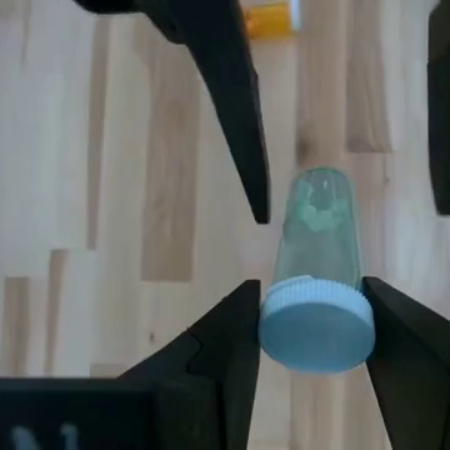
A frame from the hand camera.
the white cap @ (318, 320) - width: 2.4 cm
